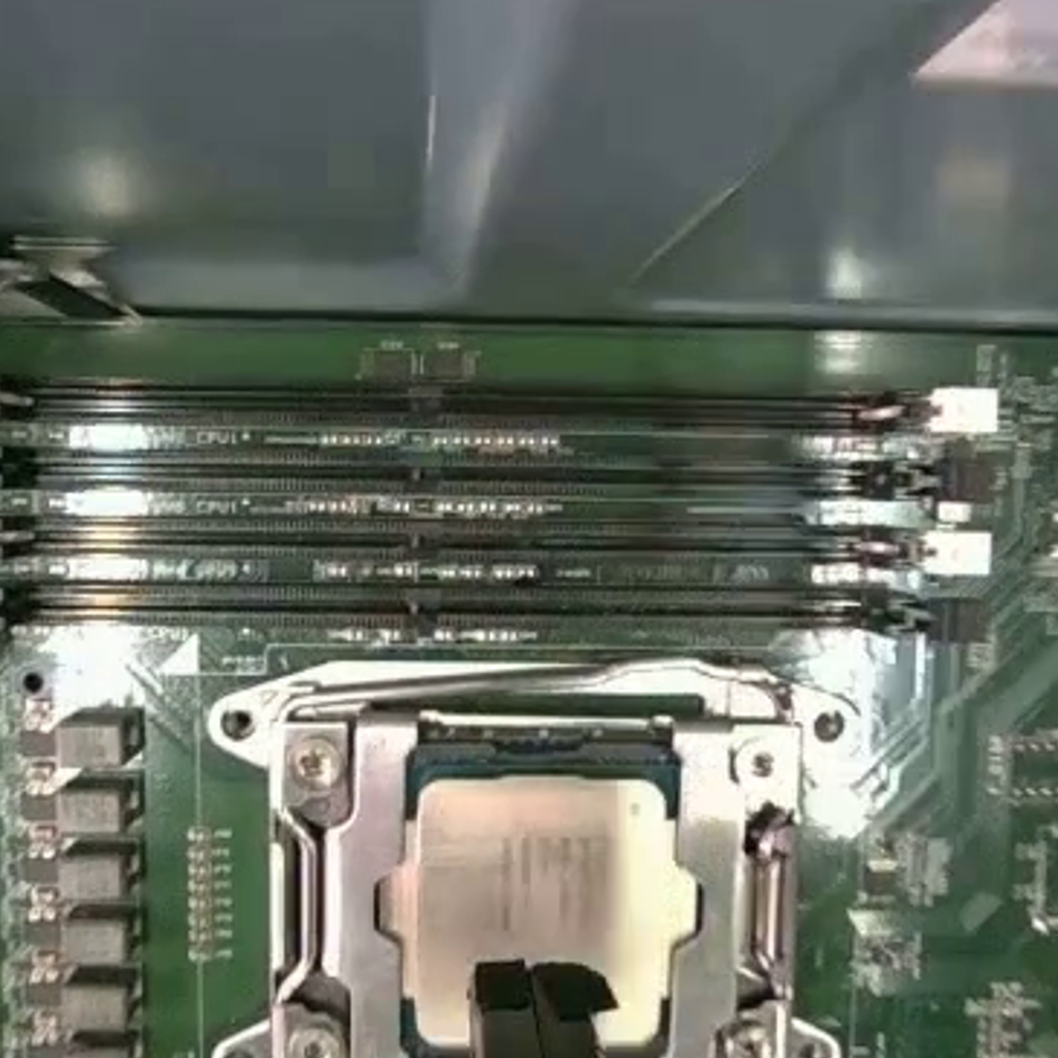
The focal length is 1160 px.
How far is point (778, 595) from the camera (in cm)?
18.2
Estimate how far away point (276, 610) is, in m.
0.179
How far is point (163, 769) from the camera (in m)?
0.181
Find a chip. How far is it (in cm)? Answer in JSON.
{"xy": [526, 865], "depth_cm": 17.7}
